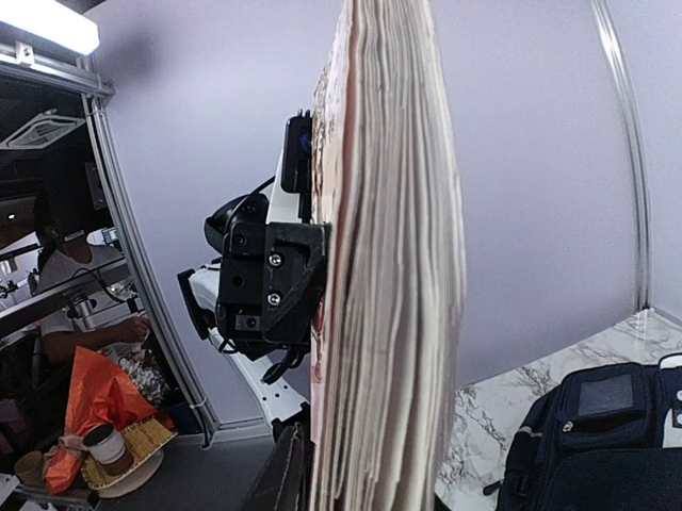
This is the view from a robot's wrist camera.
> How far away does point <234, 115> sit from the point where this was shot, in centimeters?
~57.7 centimeters
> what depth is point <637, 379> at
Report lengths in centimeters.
~35.5 centimeters
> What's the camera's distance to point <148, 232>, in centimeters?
~62.3 centimeters
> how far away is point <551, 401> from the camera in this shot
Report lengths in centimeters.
~44.0 centimeters
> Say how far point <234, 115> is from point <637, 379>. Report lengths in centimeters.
~73.8 centimeters
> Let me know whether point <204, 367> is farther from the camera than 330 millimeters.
Yes
